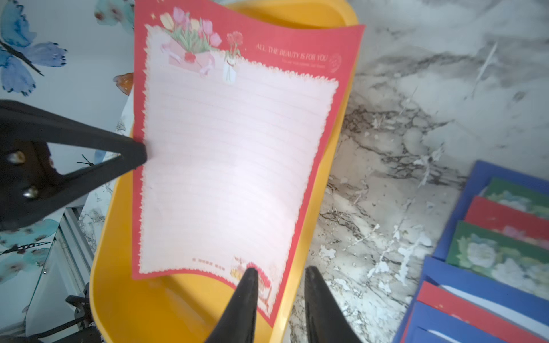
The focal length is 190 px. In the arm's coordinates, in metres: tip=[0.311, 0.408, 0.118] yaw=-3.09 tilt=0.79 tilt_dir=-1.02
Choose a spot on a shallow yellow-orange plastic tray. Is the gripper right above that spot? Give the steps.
Shallow yellow-orange plastic tray: at (164, 309)
Spot straight below the gripper: (300, 263)
Gap right in the image: about -0.197 m
Gap up in the image: about -0.081 m
Image right, in the arm's axes = (cos(yaw), sin(yaw)) = (cos(-3.09), sin(-3.09)) = (-0.999, -0.052)
Image up, in the arm's axes = (-sin(yaw), cos(yaw)) = (0.052, -0.999)
Move = gap right * image right + gap up * image up = -0.197 * (-0.999, -0.052) + (-0.081) * (0.052, -0.999) = (0.193, 0.091) m
New position = tip + move = (0.311, 0.408) + (0.193, 0.091) = (0.504, 0.499) m
Length of the move = sqrt(0.193^2 + 0.091^2) = 0.213 m
Lined up (within 0.02 m)? 0.213 >= 0.02, so no
